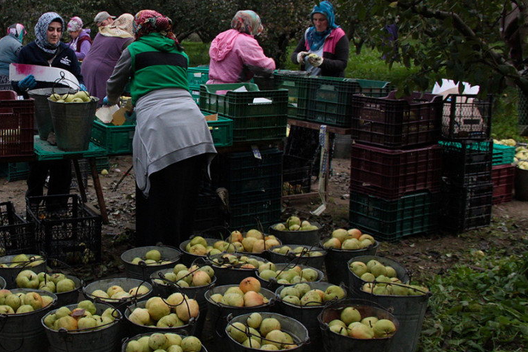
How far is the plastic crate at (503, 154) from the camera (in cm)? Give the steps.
Edge pixels: (492, 154), (514, 154)
Physical size ~ 29.7 cm
Size in the image = 514 - 492 = 22 px
Focal length ~ 620 px
Distance = focal length * physical size / size in the image = 620 * 29.7 / 22 = 837.0 cm
